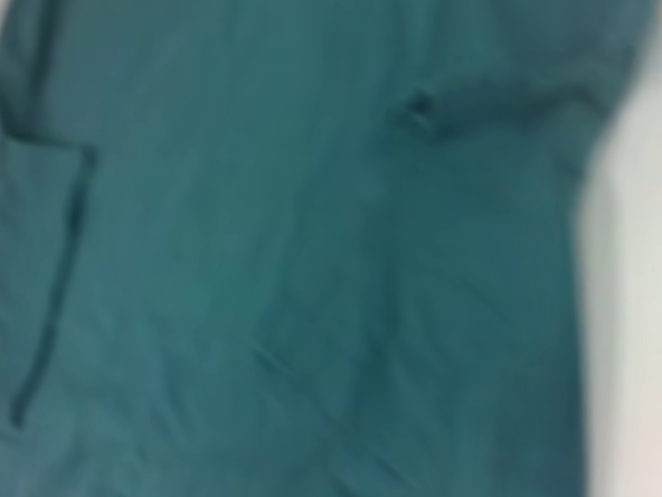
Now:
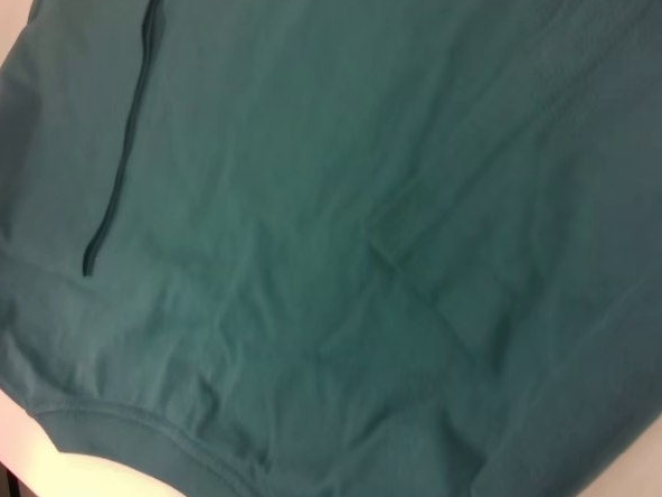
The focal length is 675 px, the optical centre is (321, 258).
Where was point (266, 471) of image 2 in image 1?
out of view
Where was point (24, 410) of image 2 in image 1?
out of view
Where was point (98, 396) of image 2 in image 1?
out of view
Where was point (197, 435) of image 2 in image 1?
out of view
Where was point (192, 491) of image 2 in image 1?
out of view
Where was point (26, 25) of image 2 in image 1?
out of view
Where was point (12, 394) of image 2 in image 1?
out of view
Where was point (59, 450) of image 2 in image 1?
out of view
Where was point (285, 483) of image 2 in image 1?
out of view
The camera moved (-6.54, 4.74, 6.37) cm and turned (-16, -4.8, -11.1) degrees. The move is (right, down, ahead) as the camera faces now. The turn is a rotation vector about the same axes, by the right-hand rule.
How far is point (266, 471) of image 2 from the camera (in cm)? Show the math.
Match in image 1: out of view, so can't triangulate
Depth ≈ 36.3 cm
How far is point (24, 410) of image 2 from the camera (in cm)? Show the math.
Match in image 1: out of view, so can't triangulate
Depth ≈ 46.7 cm
